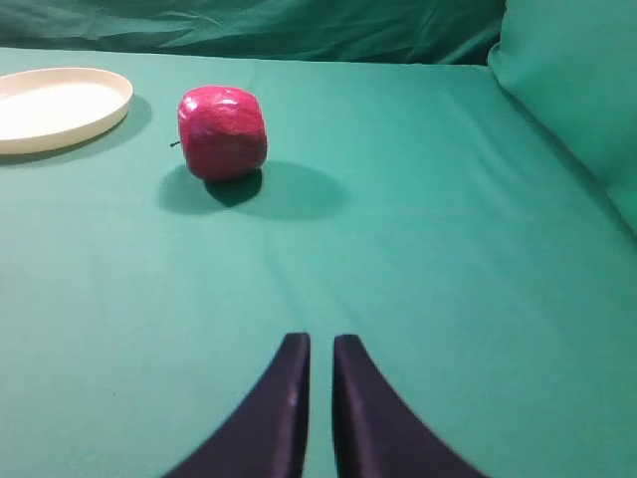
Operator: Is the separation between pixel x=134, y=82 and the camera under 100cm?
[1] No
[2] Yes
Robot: 2
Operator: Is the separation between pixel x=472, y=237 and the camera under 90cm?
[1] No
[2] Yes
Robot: 2
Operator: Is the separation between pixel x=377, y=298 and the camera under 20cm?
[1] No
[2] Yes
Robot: 1
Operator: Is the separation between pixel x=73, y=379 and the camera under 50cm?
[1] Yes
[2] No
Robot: 1
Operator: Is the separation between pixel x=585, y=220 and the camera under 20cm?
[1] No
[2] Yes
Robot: 1
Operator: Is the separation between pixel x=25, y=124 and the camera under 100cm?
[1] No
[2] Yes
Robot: 2
